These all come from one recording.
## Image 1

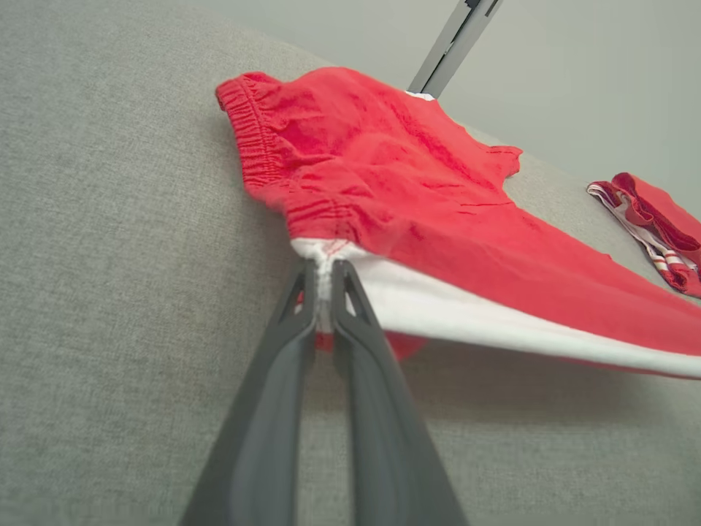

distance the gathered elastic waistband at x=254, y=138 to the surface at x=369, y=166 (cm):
7.6
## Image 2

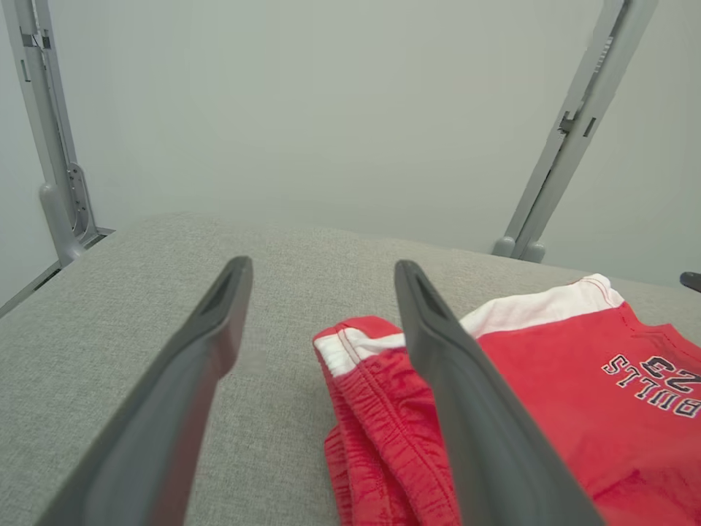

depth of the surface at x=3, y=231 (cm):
53.5
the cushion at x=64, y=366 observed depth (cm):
21.5
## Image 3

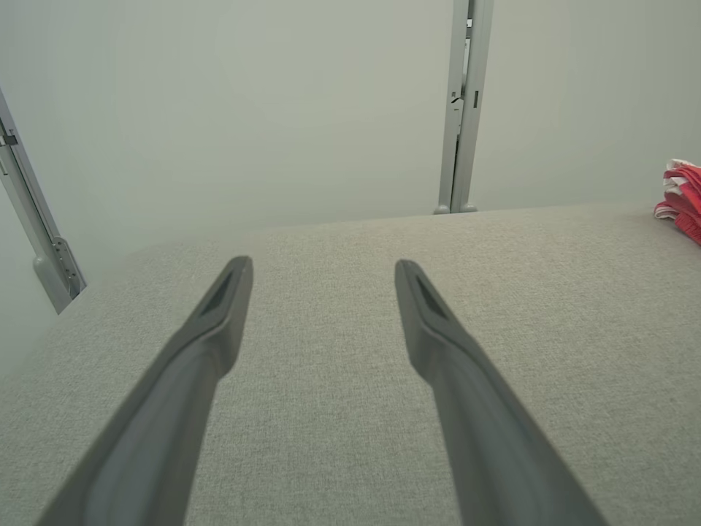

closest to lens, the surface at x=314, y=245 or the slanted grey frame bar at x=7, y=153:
surface at x=314, y=245
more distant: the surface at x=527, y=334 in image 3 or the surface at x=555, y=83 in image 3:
surface at x=555, y=83 in image 3
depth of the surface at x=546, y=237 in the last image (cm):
45.0
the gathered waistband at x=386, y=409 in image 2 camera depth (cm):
17.8
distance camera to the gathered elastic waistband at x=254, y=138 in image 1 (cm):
20.1
